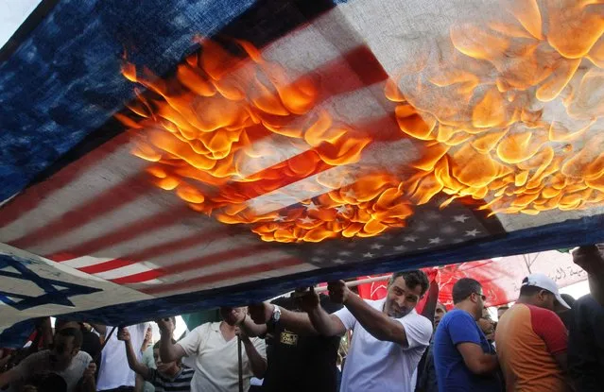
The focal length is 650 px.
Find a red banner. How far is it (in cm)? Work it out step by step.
Pixel: (491, 277)
Endpoints: (358, 292), (579, 267)
Apparent size = sqrt((579 - 358)^2 + (292 - 267)^2) = 222 px
Physical size: about 161.2 cm
Distance from the camera = focal length * physical size / apparent size = 650 * 161.2 / 222 = 472.0 cm
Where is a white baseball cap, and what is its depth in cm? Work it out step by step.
Pixel: (544, 285)
Endpoints: (528, 275), (570, 307)
Apparent size = sqrt((570 - 528)^2 + (307 - 275)^2) = 53 px
Physical size: about 23.2 cm
Distance from the camera = focal length * physical size / apparent size = 650 * 23.2 / 53 = 284.5 cm
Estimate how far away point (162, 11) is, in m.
1.475
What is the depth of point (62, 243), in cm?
223.1
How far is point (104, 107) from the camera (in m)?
1.654
